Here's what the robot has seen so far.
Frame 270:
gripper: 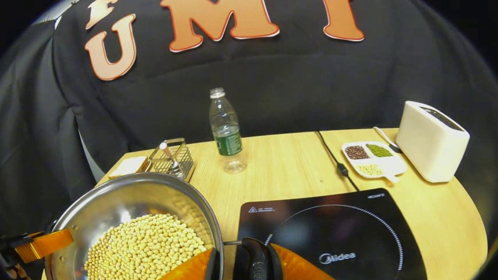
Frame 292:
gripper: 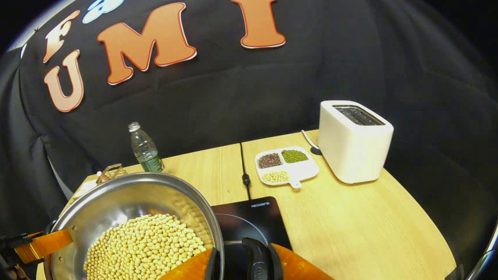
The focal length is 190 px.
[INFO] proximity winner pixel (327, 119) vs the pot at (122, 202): The pot at (122, 202)
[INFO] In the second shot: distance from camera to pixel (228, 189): 448 mm
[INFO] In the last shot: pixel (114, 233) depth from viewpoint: 191 mm
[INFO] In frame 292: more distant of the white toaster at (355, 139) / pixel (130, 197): The white toaster at (355, 139)
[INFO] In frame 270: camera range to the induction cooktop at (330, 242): 195 mm
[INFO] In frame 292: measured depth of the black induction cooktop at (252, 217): 300 mm
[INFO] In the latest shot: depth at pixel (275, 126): 739 mm
